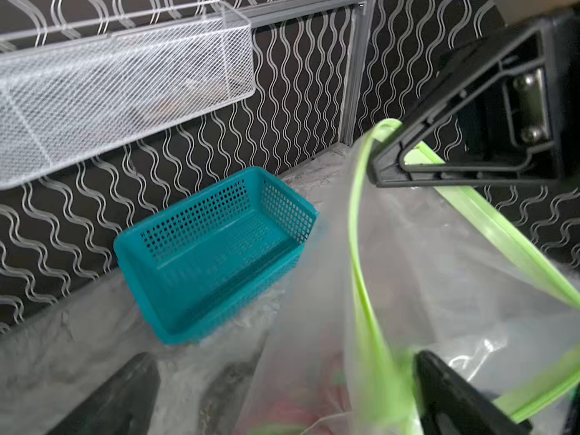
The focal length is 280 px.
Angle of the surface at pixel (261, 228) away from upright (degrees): 89
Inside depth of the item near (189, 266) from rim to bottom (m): 0.103
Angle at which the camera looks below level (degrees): 45
